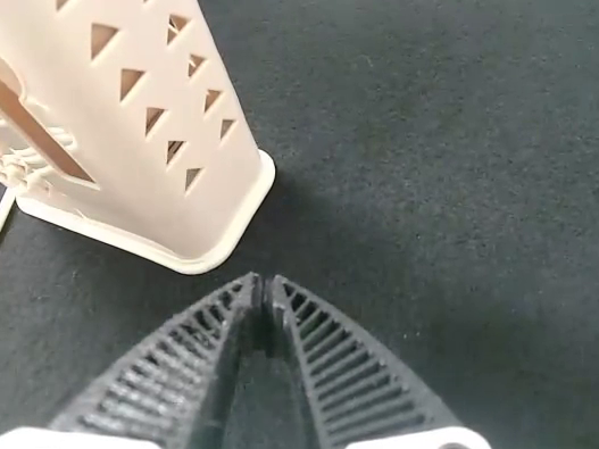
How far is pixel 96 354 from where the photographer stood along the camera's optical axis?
8.15 inches

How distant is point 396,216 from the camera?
7.87 inches

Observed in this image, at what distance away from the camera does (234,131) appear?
0.201 meters

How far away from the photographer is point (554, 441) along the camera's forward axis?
0.498 feet

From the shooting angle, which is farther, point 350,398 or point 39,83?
point 39,83

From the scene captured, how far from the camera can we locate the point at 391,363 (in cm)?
10.0

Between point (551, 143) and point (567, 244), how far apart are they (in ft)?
0.141

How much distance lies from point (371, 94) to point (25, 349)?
18.6cm

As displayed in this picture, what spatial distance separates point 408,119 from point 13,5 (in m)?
0.152

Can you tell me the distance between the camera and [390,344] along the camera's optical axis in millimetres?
177

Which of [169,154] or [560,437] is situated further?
[169,154]

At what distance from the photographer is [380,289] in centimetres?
18.8

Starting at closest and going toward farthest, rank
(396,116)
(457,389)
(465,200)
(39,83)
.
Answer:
(39,83)
(457,389)
(465,200)
(396,116)

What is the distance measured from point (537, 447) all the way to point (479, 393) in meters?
0.020

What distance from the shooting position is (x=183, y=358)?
0.102 metres

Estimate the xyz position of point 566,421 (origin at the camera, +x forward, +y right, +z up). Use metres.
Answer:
(0.153, 0.077, -0.057)

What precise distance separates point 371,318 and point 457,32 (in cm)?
14.3

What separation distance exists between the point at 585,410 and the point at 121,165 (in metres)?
0.159

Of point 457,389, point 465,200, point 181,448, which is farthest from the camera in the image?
point 465,200

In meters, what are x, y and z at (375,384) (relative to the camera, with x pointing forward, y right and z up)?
(0.097, 0.014, -0.030)

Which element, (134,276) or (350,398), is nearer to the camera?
(350,398)

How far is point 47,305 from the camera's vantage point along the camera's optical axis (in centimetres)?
22.7

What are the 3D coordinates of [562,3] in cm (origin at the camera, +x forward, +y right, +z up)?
(22.9, 11.8, 9.9)
